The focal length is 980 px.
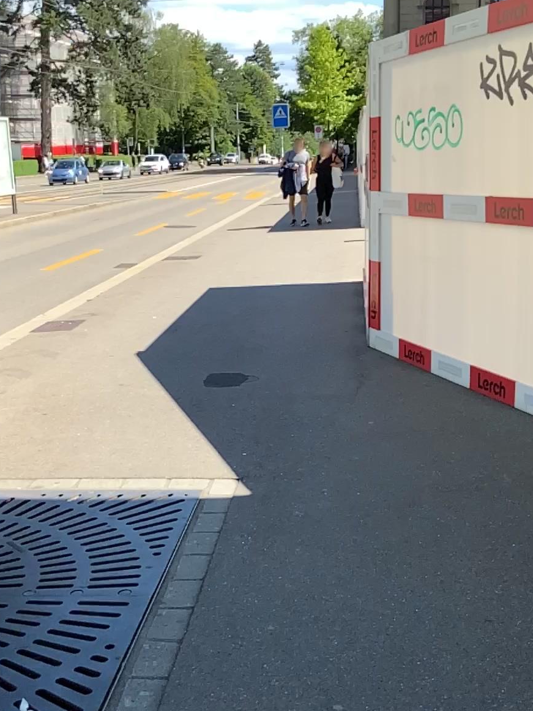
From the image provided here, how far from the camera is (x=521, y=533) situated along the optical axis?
11.9 ft

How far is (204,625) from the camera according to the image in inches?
119

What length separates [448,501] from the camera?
3.97 m

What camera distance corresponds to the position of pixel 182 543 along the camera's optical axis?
3742mm

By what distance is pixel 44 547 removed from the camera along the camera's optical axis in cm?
377

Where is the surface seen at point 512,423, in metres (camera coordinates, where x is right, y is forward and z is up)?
(1.25, 4.98, -0.35)

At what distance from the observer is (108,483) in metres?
4.39

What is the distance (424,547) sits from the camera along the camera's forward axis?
3.54 meters

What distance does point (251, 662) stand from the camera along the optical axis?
2788 millimetres

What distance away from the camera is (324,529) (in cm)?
377
